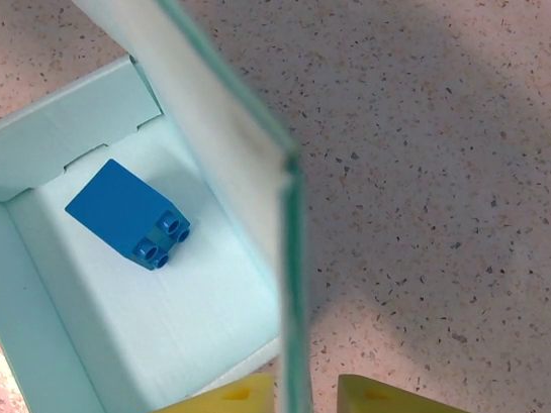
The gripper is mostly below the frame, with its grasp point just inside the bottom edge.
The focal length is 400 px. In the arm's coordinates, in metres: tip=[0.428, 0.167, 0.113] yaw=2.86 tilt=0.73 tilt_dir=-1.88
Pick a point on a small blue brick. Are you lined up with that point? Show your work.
Small blue brick: pixel (117, 206)
Spot straight below the gripper: (301, 375)
Gap right in the image: about -0.082 m
Gap up in the image: about 0.073 m
Image right, in the arm's axes = (cos(yaw), sin(yaw)) = (cos(2.86), sin(2.86)) = (-0.961, 0.278)
Image up, in the arm's axes = (-sin(yaw), cos(yaw)) = (-0.278, -0.961)
Move = gap right * image right + gap up * image up = -0.082 * (-0.961, 0.278) + 0.073 * (-0.278, -0.961) = (0.059, -0.093) m
Target = tip + move = (0.428, 0.167) + (0.059, -0.093) = (0.487, 0.074) m
Length of the move = sqrt(0.059^2 + (-0.093)^2) = 0.110 m
Lined up (within 0.02 m)? 0.110 >= 0.02, so no
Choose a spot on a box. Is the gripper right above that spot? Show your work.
Box: pixel (108, 338)
Spot straight below the gripper: (301, 375)
Gap right in the image: about -0.096 m
Gap up in the image: about 0.018 m
Image right, in the arm's axes = (cos(yaw), sin(yaw)) = (cos(2.86), sin(2.86)) = (-0.961, 0.278)
Image up, in the arm's axes = (-sin(yaw), cos(yaw)) = (-0.278, -0.961)
Move = gap right * image right + gap up * image up = -0.096 * (-0.961, 0.278) + 0.018 * (-0.278, -0.961) = (0.087, -0.044) m
Target = tip + move = (0.428, 0.167) + (0.087, -0.044) = (0.515, 0.123) m
Length of the move = sqrt(0.087^2 + (-0.044)^2) = 0.097 m
Lined up (within 0.02 m)? 0.097 >= 0.02, so no
